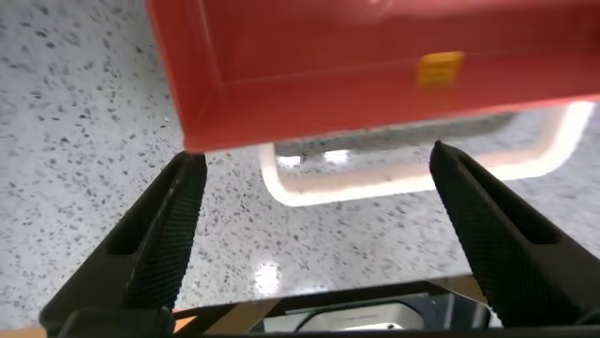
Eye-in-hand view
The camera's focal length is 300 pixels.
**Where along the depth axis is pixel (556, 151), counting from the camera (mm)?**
150 millimeters.

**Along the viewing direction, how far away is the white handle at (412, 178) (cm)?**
Roughly 15.0 centimeters from the viewpoint.

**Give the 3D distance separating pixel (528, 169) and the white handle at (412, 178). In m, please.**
About 0.063 meters, straight-line.

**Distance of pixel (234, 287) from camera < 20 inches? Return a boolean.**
True

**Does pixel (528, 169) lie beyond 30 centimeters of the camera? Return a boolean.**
False

